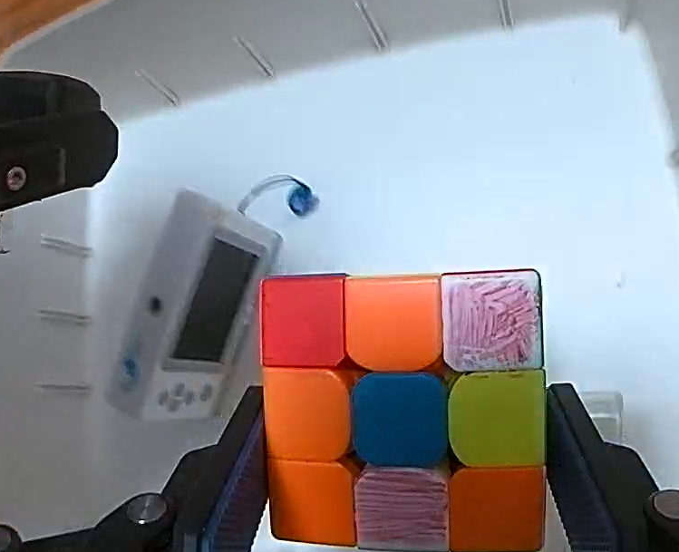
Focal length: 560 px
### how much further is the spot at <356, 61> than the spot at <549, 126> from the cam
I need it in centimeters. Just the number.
3.7

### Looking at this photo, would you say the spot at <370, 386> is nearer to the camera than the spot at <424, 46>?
Yep

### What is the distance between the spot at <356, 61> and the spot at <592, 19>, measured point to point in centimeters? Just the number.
11.0

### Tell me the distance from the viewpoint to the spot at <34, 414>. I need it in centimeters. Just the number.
24.1

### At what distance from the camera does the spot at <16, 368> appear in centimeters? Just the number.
23.6

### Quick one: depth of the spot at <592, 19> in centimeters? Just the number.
20.8

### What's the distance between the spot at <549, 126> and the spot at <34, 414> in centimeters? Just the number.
27.1

